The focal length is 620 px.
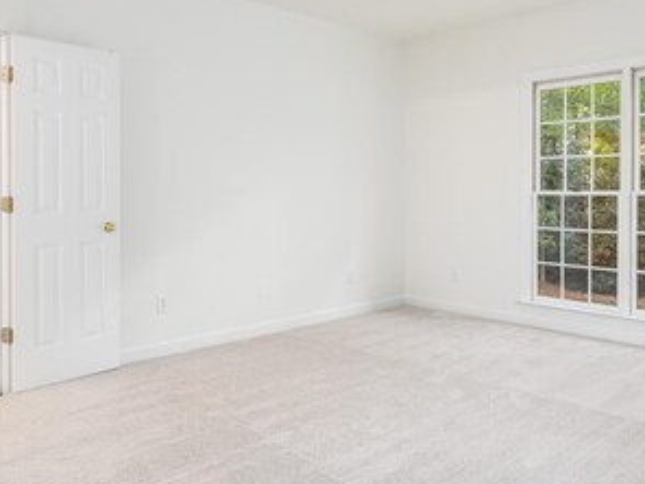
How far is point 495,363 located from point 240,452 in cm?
203

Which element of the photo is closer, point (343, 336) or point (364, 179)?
point (343, 336)

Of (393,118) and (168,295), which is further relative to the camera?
(393,118)

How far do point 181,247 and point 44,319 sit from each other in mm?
1085

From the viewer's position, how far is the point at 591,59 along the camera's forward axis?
4.77 meters

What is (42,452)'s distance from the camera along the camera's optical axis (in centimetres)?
325

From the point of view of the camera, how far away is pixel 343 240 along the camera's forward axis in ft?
19.9

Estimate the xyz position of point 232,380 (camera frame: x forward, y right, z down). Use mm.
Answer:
(4239, -549, 881)

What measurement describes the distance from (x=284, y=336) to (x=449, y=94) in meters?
2.81

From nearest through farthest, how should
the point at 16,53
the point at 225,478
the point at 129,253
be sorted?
1. the point at 225,478
2. the point at 16,53
3. the point at 129,253

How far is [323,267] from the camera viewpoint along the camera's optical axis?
5.93 m

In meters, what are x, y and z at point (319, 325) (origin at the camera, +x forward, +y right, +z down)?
(5.74, 0.01, 0.74)

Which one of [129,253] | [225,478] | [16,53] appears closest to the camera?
[225,478]

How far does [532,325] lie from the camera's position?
5.35m

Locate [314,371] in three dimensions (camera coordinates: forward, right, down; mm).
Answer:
(4349, -20, 866)

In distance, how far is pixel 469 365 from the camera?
14.2 feet

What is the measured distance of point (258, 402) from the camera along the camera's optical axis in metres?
3.80

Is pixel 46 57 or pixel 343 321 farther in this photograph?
pixel 343 321

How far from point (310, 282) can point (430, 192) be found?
1553mm

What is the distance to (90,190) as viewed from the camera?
4376 mm

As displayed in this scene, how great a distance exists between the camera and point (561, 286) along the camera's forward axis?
17.1 feet

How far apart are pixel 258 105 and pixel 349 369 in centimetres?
238

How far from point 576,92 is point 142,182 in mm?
3566
